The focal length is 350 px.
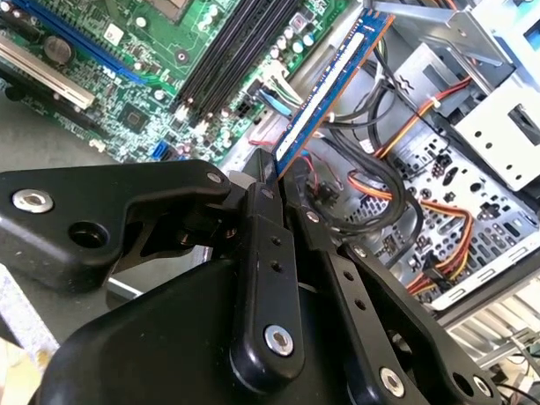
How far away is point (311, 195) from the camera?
30.4 cm

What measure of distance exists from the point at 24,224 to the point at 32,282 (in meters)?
0.01

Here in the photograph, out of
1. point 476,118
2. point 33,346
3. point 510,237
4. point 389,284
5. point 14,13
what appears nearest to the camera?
point 33,346

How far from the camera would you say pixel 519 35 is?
0.15m

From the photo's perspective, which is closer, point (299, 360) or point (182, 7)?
point (299, 360)

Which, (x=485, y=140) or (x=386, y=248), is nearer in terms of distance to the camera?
(x=485, y=140)

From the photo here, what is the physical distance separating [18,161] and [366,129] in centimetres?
28.5

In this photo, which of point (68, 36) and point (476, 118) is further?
point (68, 36)

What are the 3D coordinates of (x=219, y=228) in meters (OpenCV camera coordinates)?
(-0.016, 0.008, 0.112)

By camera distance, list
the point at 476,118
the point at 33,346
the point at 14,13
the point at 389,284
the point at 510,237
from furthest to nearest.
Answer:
the point at 14,13
the point at 510,237
the point at 476,118
the point at 389,284
the point at 33,346

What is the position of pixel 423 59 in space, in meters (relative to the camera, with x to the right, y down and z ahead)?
(0.113, -0.106, 0.256)

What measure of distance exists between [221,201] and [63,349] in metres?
0.06

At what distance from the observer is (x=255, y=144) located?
34.0 cm

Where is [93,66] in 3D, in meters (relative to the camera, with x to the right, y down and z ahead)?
(-0.148, -0.115, 0.288)

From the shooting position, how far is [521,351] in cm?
55.5

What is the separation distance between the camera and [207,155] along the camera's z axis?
334mm

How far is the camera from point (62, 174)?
79 mm

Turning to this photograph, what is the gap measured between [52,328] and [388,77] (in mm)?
265

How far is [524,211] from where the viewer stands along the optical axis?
226mm

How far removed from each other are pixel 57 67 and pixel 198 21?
12.5cm

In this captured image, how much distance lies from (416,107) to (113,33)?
248mm

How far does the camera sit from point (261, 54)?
0.28m

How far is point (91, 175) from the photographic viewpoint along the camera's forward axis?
0.275 ft
